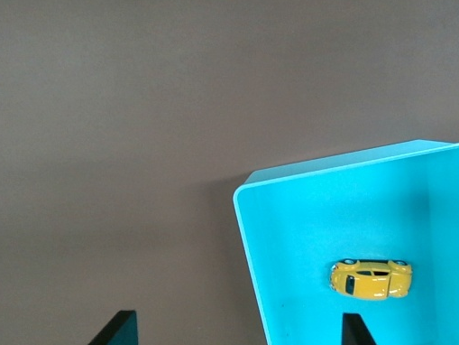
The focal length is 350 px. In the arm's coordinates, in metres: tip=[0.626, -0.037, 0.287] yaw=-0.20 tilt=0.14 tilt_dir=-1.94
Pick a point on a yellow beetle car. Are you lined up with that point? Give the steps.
Yellow beetle car: pixel (376, 280)
Spot straight below the gripper: (260, 183)
Error right in the picture ≈ 0.148 m
Error up in the picture ≈ -0.120 m
Picture right, in the arm's axes = (cos(yaw), sin(yaw)) = (cos(-0.20), sin(-0.20)) = (0.980, -0.199)
Picture up, in the arm's axes = (-sin(yaw), cos(yaw)) = (0.199, 0.980)
Move = error right × picture right + error up × picture up = 0.148 × (0.980, -0.199) + (-0.120) × (0.199, 0.980) = (0.121, -0.147) m
New position = tip + move = (0.626, -0.037) + (0.121, -0.147) = (0.747, -0.184) m
Length of the move = √(0.121² + (-0.147)²) = 0.190 m
Lined up (within 0.02 m)? 0.190 ≥ 0.02, so no
